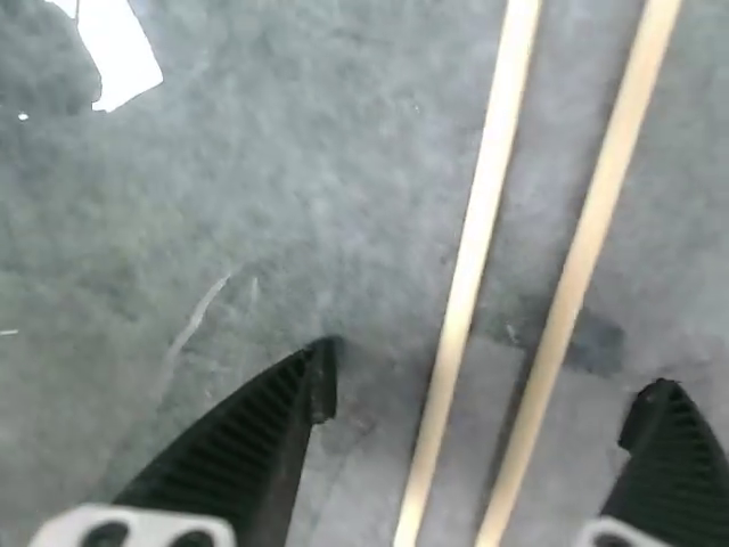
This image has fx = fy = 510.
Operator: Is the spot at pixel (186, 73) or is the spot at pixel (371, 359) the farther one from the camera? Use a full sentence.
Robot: When the spot at pixel (186, 73) and the spot at pixel (371, 359) are compared by camera distance, the farther is the spot at pixel (371, 359).
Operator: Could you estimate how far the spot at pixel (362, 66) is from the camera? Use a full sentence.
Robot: The spot at pixel (362, 66) has a depth from the camera of 3.9 in.
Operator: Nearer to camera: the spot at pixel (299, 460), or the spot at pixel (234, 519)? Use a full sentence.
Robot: From the camera's viewpoint, the closer of the spot at pixel (299, 460) and the spot at pixel (234, 519) is the spot at pixel (234, 519).
